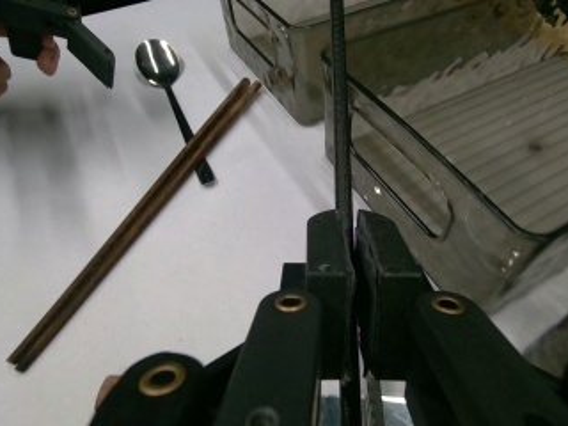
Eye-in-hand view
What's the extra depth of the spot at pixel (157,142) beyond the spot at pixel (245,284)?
Approximately 0.085m.
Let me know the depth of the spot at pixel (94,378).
Looks like 0.191m.
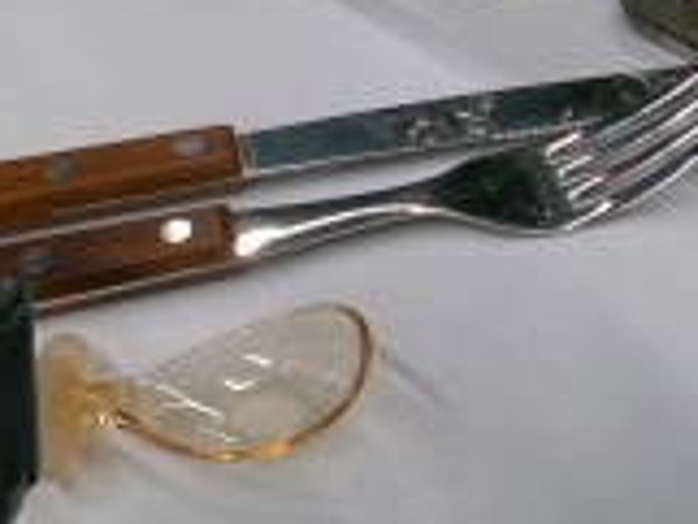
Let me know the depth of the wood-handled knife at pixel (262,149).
Looks like 0.193m.
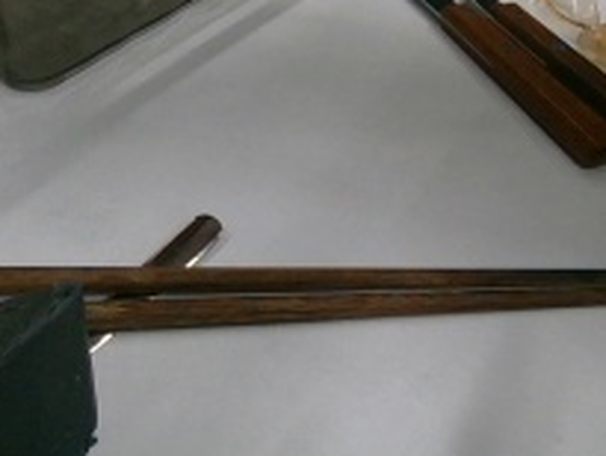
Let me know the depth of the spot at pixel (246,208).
Looks like 0.191m.
